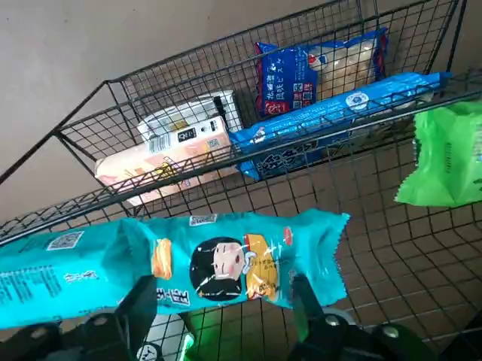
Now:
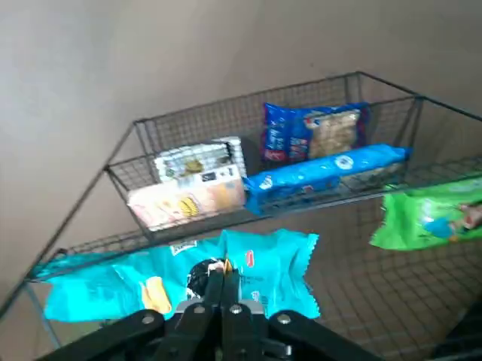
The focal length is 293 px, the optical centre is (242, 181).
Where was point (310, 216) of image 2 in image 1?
[323, 176]
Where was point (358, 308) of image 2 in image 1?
[384, 275]
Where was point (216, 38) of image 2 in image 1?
out of view
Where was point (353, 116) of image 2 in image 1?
[368, 48]
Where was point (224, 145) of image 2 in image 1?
[212, 99]
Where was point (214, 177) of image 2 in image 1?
[193, 135]
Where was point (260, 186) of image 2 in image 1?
[251, 140]
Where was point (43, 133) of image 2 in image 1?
[13, 106]
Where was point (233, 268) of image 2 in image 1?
moved
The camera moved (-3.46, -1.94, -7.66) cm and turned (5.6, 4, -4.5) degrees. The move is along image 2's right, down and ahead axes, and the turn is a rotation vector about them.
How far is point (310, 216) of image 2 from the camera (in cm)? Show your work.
In image 1: (323, 176)
Lens distortion: small
Without the rotation = (323, 176) rotated by (-5.6, -4, 4.5) degrees = (301, 210)
Shift in x = 301 - 310 = -9 px, too small to triangulate
Estimated depth: about 62.4 cm
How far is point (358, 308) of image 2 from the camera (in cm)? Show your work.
In image 1: (384, 275)
Lens distortion: small
Without the rotation = (384, 275) rotated by (-5.6, -4, 4.5) degrees = (356, 315)
Shift in y = 315 - 308 = 7 px, too small to triangulate
Estimated depth: about 69.4 cm
